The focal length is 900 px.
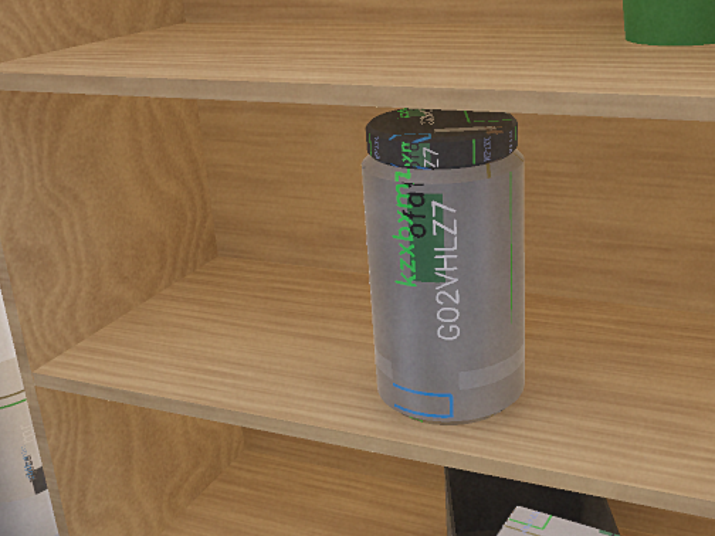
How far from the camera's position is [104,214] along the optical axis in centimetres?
58.1

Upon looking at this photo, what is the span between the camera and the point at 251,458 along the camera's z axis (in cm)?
75.1

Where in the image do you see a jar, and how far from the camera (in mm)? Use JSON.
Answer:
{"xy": [446, 261], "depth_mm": 411}

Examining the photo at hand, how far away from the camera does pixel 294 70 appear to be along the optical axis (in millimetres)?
422

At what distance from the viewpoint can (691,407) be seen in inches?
17.60

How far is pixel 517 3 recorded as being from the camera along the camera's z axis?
0.53m
